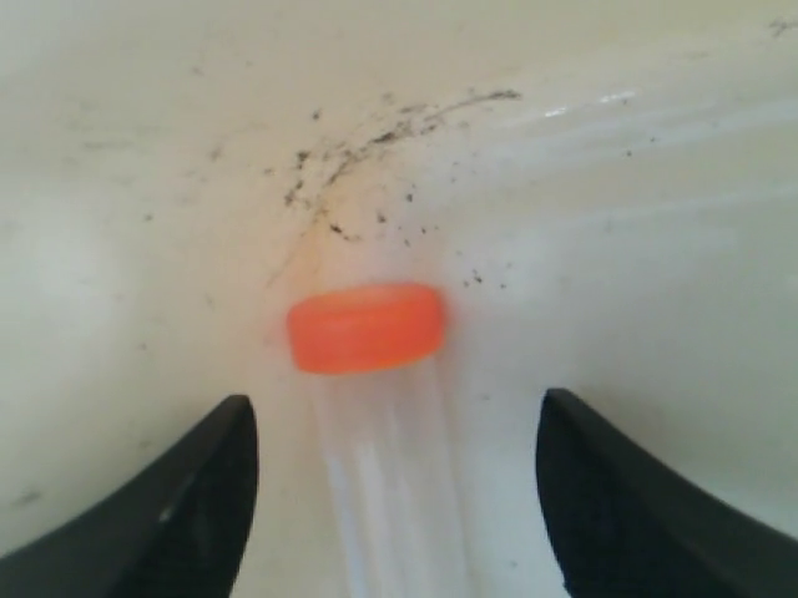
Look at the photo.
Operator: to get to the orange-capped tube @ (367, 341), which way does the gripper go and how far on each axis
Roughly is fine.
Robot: Left 1 cm, then up 2 cm, then forward 1 cm
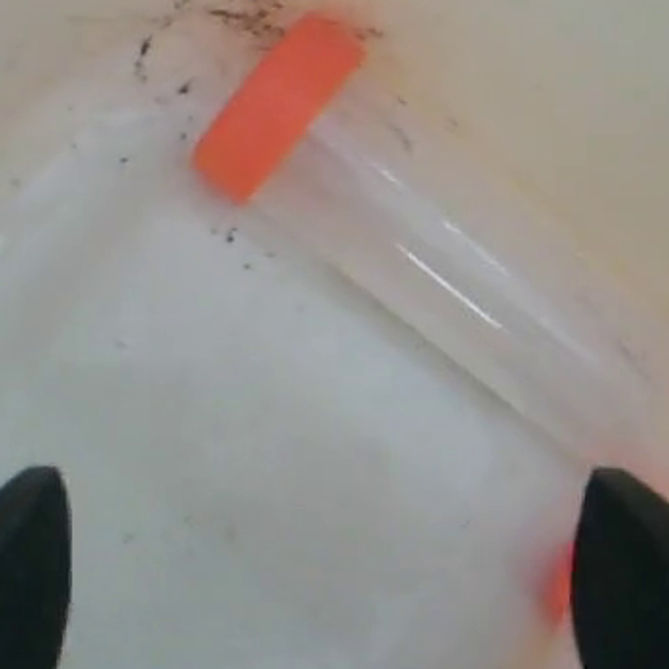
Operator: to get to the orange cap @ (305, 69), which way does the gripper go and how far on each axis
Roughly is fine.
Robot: Left 0 cm, then up 5 cm, then forward 7 cm
